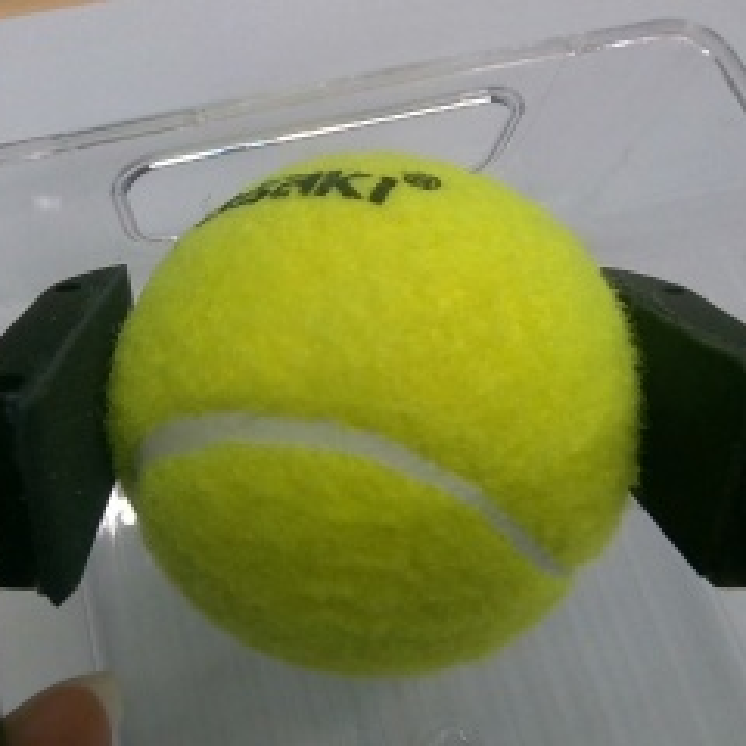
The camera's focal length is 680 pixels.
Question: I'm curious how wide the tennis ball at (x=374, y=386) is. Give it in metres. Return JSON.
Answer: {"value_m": 0.068}

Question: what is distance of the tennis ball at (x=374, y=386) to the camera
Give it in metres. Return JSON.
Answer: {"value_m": 0.070}

